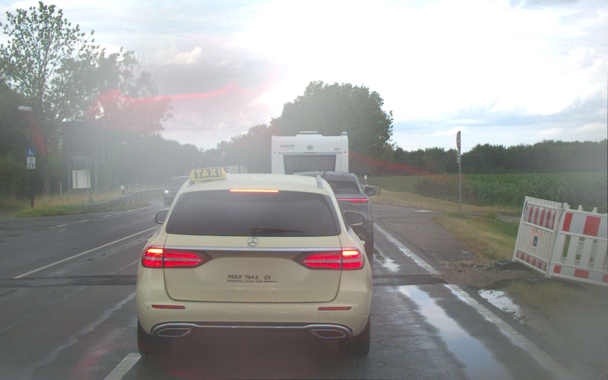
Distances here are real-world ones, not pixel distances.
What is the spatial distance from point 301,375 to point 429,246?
1542cm

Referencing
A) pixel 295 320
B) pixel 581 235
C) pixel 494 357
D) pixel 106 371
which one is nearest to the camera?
pixel 295 320

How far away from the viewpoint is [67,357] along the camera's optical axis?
882 centimetres

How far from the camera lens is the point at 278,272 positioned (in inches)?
300

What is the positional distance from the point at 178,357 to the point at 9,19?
60.1 m

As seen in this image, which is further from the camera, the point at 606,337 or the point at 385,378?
the point at 606,337

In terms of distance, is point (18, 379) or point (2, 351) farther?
point (2, 351)

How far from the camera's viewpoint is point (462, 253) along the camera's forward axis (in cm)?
2127

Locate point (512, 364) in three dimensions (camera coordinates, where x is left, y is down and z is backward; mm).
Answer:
(-1650, 1395, -8523)

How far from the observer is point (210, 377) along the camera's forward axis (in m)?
7.56

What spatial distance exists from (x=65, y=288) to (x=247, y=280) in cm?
703

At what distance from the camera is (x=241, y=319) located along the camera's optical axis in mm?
7476

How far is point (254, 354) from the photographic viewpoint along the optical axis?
746 centimetres

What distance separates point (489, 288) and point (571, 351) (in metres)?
5.02

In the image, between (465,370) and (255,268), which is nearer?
(255,268)

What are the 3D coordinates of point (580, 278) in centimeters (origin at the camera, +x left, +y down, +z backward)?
(-359, 118, -1396)

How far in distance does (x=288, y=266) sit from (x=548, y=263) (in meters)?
8.04

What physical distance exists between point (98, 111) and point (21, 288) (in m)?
50.5

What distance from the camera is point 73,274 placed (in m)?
16.3

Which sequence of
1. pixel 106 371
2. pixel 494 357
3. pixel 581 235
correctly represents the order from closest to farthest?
1. pixel 106 371
2. pixel 494 357
3. pixel 581 235

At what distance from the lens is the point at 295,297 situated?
299 inches

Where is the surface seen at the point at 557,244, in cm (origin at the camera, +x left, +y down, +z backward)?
(-340, 78, -1442)

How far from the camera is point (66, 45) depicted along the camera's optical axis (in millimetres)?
65459
